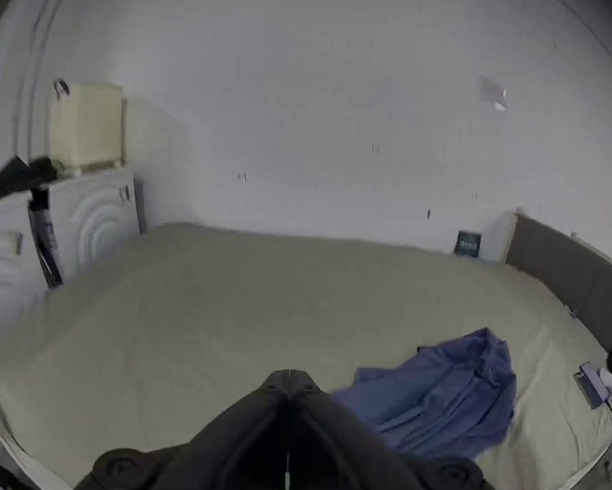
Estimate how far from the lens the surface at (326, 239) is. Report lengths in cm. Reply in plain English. The distance from the camera to the surface at (326, 239) is 113.7 centimetres.
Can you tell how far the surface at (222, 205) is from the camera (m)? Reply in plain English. The depth of the surface at (222, 205) is 1.205 metres.
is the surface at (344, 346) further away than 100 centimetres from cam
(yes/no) No
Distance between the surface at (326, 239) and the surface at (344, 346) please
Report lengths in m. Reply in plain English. The distance separating the surface at (326, 239) and the surface at (344, 346) is roughly 0.719 metres.
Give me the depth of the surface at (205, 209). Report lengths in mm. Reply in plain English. From where the picture was taken, the surface at (205, 209) is about 1215 millimetres away.
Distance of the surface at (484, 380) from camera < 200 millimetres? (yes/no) No
